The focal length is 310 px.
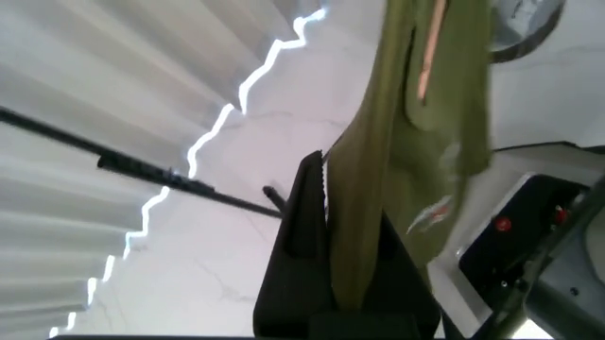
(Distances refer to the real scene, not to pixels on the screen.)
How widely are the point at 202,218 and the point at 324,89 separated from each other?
79.4 centimetres

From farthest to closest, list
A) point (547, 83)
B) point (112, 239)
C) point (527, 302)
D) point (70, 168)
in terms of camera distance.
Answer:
1. point (112, 239)
2. point (70, 168)
3. point (547, 83)
4. point (527, 302)

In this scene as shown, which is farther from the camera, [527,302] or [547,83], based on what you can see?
[547,83]

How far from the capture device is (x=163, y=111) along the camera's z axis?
1.30 m

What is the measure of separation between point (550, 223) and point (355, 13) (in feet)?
3.62

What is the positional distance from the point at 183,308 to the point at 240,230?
0.42 meters

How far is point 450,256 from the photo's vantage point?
70.4 cm

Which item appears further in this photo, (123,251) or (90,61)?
(123,251)

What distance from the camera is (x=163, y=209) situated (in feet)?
5.01

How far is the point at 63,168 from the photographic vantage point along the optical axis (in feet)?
3.86

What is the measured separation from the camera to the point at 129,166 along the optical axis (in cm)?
58.5

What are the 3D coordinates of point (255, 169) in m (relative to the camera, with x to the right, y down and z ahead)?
(-0.200, -0.012, 1.345)

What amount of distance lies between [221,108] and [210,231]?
1.916 feet

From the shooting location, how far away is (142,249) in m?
1.51

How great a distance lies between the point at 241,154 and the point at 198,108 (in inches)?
11.51

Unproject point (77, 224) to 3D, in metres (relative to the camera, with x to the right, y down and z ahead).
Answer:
(-0.983, 0.229, 1.332)

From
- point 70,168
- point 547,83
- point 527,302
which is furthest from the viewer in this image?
point 70,168

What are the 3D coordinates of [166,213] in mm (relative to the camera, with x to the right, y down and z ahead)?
(-663, 206, 1504)

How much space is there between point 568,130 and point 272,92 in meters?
1.08

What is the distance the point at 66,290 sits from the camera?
1.50 metres

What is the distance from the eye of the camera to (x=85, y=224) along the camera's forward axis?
1.35 m

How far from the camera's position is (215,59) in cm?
131.3

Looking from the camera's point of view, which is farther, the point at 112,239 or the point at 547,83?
the point at 112,239
